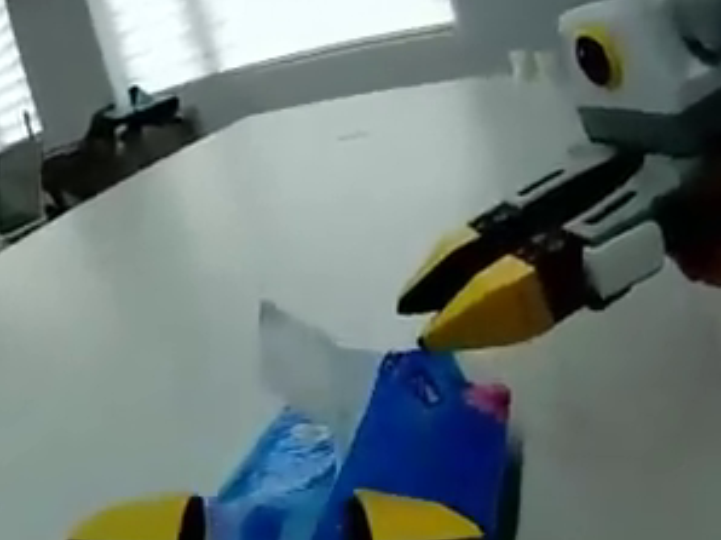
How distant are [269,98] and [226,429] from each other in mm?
2218

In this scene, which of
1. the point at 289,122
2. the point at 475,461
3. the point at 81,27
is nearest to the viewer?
the point at 475,461

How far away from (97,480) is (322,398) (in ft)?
0.573

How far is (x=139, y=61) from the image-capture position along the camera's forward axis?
248.4 centimetres

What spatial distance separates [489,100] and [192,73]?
6.223 ft

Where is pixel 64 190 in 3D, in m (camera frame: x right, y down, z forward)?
(-1.539, -0.417, 2.341)

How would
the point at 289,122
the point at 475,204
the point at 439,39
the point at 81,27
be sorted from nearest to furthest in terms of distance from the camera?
1. the point at 475,204
2. the point at 289,122
3. the point at 439,39
4. the point at 81,27

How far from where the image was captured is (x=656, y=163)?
7.69 inches

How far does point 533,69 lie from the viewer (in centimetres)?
125.2

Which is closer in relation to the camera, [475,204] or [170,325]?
[170,325]

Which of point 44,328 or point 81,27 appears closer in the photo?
point 44,328

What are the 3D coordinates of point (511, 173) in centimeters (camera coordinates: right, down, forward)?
(18.6, -11.5, 59.9)

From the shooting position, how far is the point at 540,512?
198 millimetres

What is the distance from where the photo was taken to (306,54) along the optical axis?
2158mm

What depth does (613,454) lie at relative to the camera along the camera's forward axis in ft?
0.705

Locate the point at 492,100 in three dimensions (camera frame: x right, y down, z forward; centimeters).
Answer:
(29.8, -36.7, 106.3)

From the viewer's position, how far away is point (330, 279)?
1.455ft

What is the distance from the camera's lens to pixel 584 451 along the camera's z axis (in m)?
0.222

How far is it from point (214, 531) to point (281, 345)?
0.074 metres

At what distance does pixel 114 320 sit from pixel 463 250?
0.361 m

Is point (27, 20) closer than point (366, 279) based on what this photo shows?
No

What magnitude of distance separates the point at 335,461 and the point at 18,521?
0.696 feet

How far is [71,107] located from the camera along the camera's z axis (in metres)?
2.734
